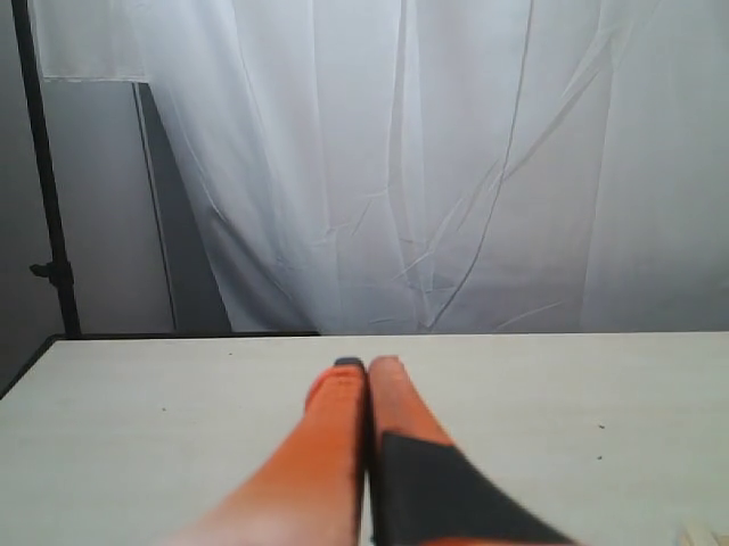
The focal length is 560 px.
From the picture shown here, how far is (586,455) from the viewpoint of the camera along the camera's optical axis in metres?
0.577

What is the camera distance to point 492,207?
85.9cm

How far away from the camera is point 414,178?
850 mm

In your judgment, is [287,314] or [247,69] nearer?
[247,69]

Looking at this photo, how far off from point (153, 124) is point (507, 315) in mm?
674

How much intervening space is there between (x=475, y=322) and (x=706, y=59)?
503 millimetres

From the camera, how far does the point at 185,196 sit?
3.294 ft

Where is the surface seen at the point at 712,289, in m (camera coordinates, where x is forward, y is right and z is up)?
(0.890, 0.549, -0.066)

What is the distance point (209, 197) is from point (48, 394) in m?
0.391

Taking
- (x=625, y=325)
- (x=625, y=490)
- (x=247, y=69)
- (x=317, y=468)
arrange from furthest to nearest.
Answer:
(x=625, y=325) > (x=247, y=69) > (x=625, y=490) > (x=317, y=468)

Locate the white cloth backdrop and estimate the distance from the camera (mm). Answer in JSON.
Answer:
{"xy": [456, 172], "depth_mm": 840}

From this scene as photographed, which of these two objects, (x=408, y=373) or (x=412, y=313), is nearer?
(x=408, y=373)

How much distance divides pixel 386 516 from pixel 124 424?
647 millimetres

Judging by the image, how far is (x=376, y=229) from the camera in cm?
89.3

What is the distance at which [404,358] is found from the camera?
742 mm

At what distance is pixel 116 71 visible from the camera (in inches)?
34.07

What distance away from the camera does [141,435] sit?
0.617 m

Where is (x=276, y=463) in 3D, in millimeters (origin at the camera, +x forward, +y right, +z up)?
(76, -12, -29)
